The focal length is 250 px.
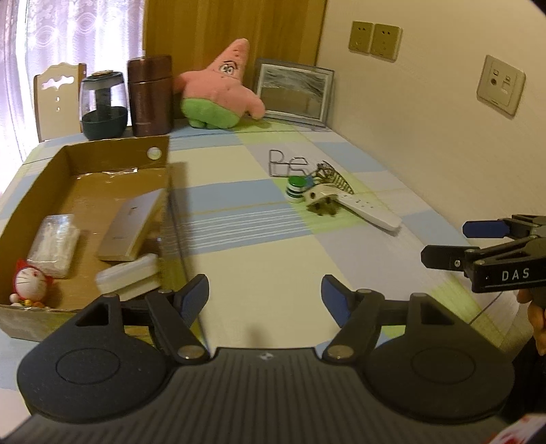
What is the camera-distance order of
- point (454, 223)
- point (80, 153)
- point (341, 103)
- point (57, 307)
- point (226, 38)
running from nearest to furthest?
point (57, 307), point (80, 153), point (454, 223), point (226, 38), point (341, 103)

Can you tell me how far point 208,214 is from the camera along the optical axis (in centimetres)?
35.4

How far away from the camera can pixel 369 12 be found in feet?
1.460

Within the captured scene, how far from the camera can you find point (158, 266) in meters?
0.210

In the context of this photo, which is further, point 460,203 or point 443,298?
point 460,203

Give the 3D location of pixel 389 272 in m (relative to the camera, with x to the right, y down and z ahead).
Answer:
(0.162, 0.073, 0.303)

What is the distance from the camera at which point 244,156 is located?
19.73 inches

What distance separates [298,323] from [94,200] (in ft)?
1.139

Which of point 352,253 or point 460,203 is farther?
point 460,203

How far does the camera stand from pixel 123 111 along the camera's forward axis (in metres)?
0.503

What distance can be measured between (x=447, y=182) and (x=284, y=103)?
0.467 meters

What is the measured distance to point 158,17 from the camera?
440 mm

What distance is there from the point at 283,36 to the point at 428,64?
1.369ft

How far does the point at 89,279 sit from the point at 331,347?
0.927 feet

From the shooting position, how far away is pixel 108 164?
0.396m

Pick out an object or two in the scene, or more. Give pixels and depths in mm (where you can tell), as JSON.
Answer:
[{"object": "red-and-white cat figurine", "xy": [29, 282]}, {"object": "tabletop", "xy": [259, 266], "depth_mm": 292}, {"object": "small white lidded container", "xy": [128, 277], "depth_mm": 196}, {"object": "open brown cardboard box", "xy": [85, 191], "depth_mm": 352}, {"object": "white remote control", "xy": [367, 208], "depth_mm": 377}, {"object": "flat silver rectangular case", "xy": [131, 225], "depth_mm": 246}]

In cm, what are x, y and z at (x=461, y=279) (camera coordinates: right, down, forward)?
(29.9, 9.6, 29.7)

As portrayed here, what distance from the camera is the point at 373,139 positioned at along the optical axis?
0.568 m
